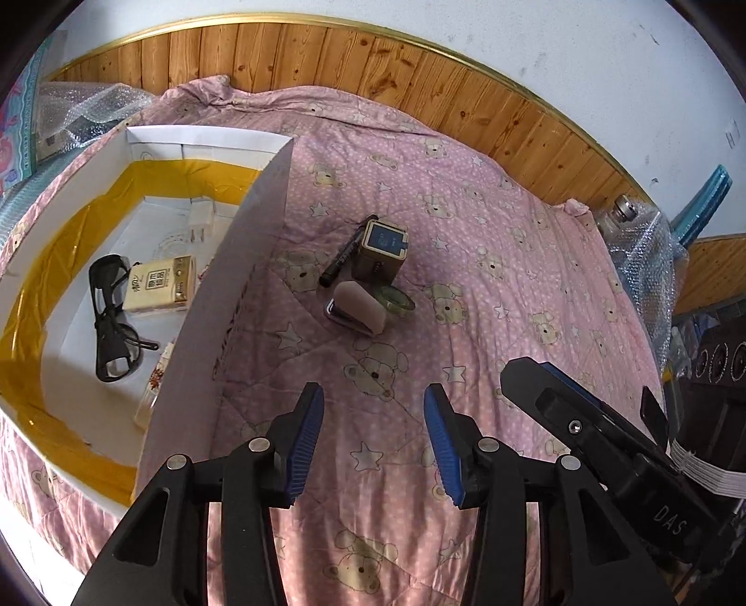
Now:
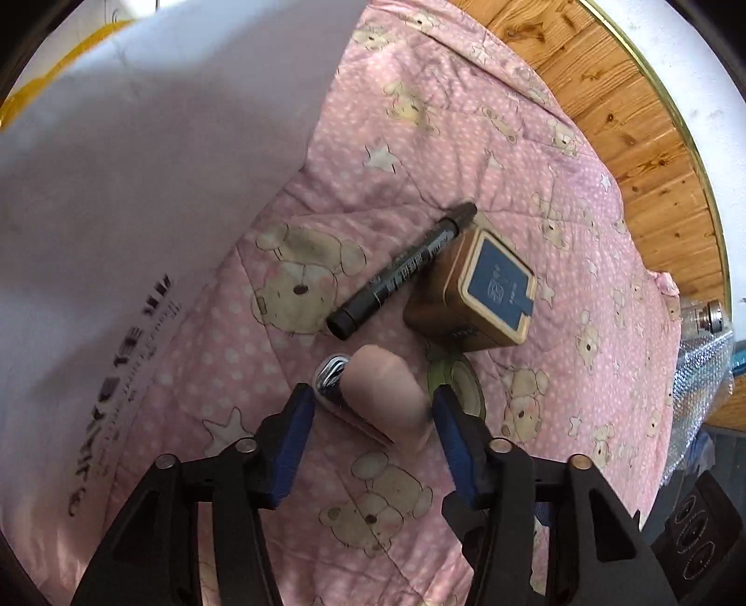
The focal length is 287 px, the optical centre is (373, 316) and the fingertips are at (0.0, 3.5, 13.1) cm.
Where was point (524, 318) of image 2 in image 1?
[403, 250]
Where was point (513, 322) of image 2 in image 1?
[396, 252]
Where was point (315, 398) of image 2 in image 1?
[325, 316]
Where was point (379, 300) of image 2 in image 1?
[339, 266]
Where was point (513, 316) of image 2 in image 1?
[395, 250]
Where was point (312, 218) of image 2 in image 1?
[297, 246]
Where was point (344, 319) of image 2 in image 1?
[326, 275]
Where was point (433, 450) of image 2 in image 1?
[395, 330]
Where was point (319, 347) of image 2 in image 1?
[319, 294]
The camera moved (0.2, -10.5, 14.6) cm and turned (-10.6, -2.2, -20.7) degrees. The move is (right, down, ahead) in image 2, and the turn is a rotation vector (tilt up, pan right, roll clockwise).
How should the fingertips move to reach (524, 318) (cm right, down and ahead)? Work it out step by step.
Same point in image 1: (403, 250)
Lens distortion: significant, but it mostly cancels in the depth
With the camera's turn undone = (403, 250) rotated by (10.6, 2.2, 20.7) degrees = (449, 210)
Parallax in y = 210 - 318 = -108 px
Pixels from centre = 210 - 316 = -106 px
Depth = (focal length · move down - pixels from centre · move ahead) / parallax = (287 · (-10.5) - (-106) · 14.6) / (-108) = (-3013.5 - (-1547.6)) / (-108) = -1465.9 / (-108) = 13.6 cm
Right of the camera ≈ 8.0 cm
Down from the camera ≈ 0.1 cm
Offset = (right, down, depth) - fingertips = (8.0, 0.1, 13.6) - (0.0, 3.5, 13.1) = (8.0, -3.4, 0.5) cm
Between the fingers? no
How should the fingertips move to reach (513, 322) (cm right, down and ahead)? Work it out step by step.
Same point in image 1: (396, 252)
Lens distortion: small
With the camera's turn undone = (396, 252) rotated by (10.6, 2.2, 20.7) degrees = (441, 209)
Parallax in y = 209 - 322 = -113 px
Pixels from centre = 209 - 316 = -107 px
Depth = (focal length · move down - pixels from centre · move ahead) / parallax = (287 · (-10.5) - (-107) · 14.6) / (-113) = (-3013.5 - (-1562.2)) / (-113) = -1451.3 / (-113) = 12.8 cm
Right of the camera ≈ 6.8 cm
Down from the camera ≈ 0.3 cm
Offset = (right, down, depth) - fingertips = (6.8, 0.3, 12.8) - (0.0, 3.5, 13.1) = (6.8, -3.2, -0.3) cm
Between the fingers? no
